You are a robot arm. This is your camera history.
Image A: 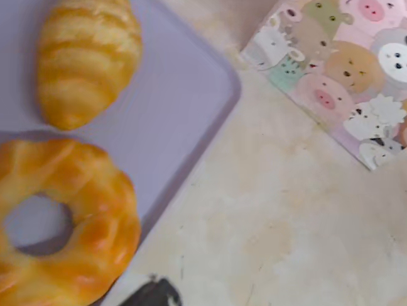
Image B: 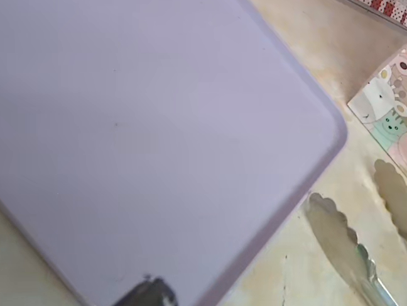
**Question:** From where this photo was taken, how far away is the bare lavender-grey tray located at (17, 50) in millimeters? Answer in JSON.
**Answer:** {"estimate_mm": 333}

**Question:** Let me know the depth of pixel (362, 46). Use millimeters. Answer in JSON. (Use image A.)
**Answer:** {"estimate_mm": 386}

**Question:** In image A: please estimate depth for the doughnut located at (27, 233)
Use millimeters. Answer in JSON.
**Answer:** {"estimate_mm": 329}

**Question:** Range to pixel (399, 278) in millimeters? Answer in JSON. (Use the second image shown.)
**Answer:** {"estimate_mm": 379}

